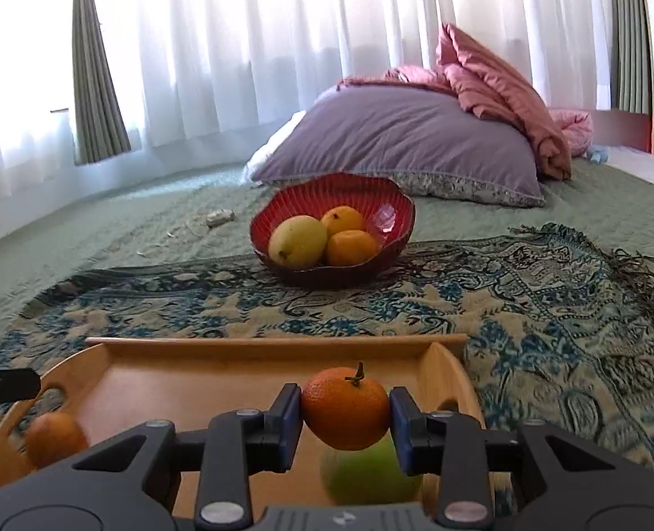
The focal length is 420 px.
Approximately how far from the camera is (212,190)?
3.972ft

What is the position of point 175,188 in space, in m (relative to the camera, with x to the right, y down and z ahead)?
(-0.527, -0.273, 1.374)

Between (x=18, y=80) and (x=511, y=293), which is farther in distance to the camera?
(x=18, y=80)

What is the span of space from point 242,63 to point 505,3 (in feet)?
3.472

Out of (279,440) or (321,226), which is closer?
(279,440)

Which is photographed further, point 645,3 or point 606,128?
point 606,128

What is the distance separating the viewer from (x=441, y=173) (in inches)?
31.76

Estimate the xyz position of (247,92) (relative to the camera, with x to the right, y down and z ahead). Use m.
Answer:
(-0.322, -0.693, 1.553)

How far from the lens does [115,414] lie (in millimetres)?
308

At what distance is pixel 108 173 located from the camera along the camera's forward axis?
1.742 m

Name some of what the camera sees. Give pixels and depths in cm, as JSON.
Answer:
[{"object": "brown-orange fruit", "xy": [55, 437], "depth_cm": 22.6}, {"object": "tray", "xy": [240, 350], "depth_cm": 36.0}, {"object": "pear", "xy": [298, 241], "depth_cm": 50.4}, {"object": "blurred green apple", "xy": [371, 476], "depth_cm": 18.8}, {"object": "mandarin", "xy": [346, 409], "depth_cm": 12.8}, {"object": "red bowl", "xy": [391, 210], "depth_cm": 56.0}]

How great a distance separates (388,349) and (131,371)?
0.244 m

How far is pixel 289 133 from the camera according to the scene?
1.087 m

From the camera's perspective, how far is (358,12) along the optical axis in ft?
4.463

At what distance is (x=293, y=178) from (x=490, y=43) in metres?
1.034

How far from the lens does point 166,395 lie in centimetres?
32.9

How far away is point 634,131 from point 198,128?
72.31 inches

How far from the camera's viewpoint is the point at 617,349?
294 millimetres
